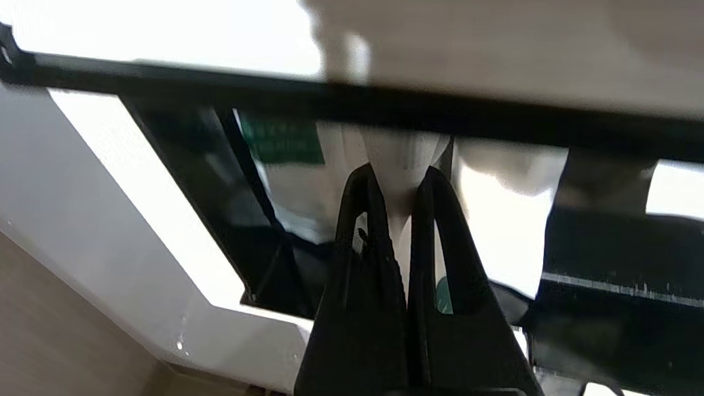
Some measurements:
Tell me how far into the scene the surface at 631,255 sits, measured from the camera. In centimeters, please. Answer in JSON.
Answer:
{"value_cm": 17.0}
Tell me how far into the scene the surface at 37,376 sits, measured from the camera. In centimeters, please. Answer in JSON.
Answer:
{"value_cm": 113.2}
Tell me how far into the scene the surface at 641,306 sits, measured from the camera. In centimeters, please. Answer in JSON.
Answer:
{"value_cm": 18.4}
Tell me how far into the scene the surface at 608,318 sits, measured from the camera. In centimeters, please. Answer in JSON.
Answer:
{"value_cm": 18.3}
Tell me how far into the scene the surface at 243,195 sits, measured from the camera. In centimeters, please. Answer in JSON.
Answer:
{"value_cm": 18.4}
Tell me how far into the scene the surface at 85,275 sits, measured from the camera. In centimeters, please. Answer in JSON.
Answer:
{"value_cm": 116.6}
